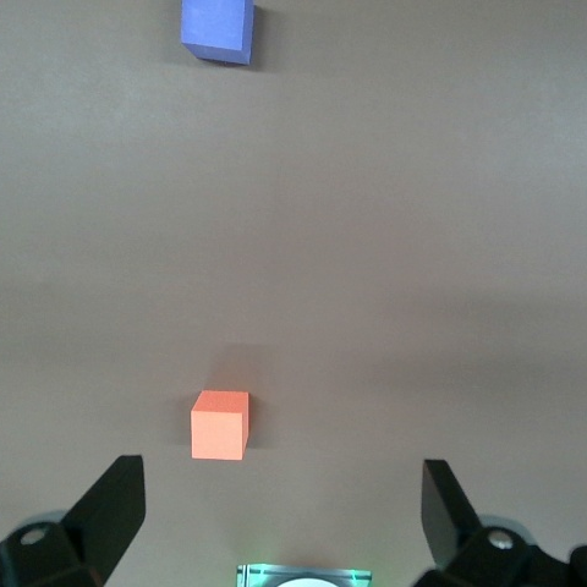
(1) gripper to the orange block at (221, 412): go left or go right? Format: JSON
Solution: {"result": "left"}
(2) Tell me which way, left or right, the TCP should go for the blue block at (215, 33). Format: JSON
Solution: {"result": "left"}
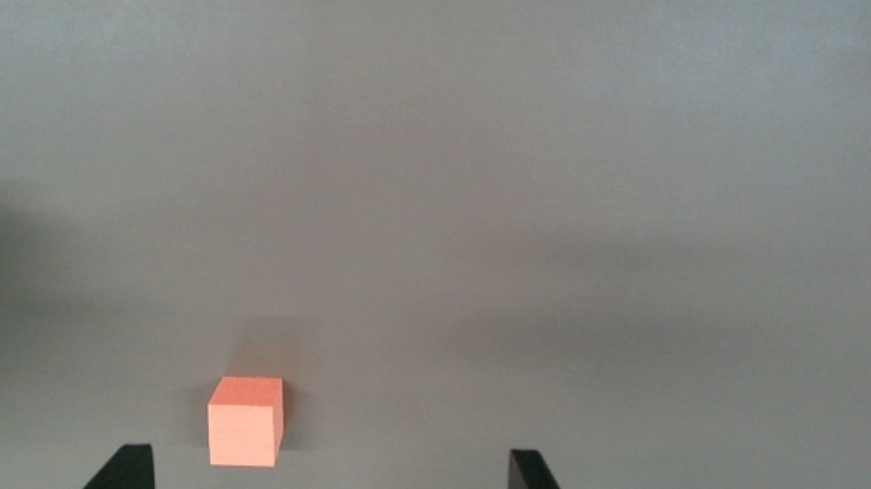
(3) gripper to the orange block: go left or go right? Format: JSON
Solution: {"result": "left"}
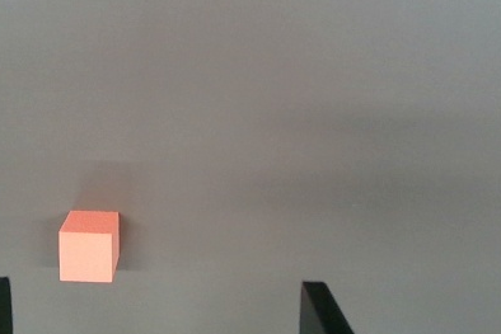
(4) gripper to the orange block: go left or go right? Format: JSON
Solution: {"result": "left"}
